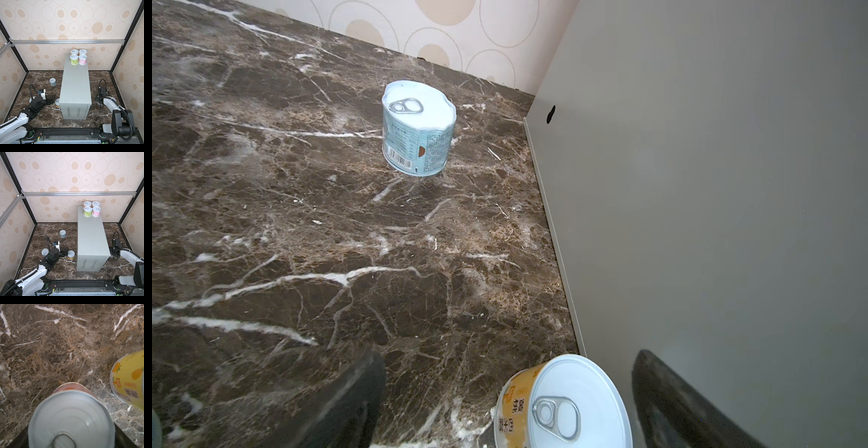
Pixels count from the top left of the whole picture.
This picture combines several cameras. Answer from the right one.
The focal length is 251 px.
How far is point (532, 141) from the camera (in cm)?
39.2
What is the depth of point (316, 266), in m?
0.204
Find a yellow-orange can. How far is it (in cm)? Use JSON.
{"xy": [562, 403], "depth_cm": 16.2}
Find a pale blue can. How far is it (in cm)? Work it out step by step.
Location: (419, 127)
Edges: (383, 122), (451, 136)
Size in pixels = √((451 − 383)² + (136 − 122)²) = 69 px
Physical size ≈ 6.9 cm
Depth = focal length × physical size ÷ size in pixels = 251 × 6.9 ÷ 69 = 25.1 cm
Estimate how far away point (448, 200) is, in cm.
28.9
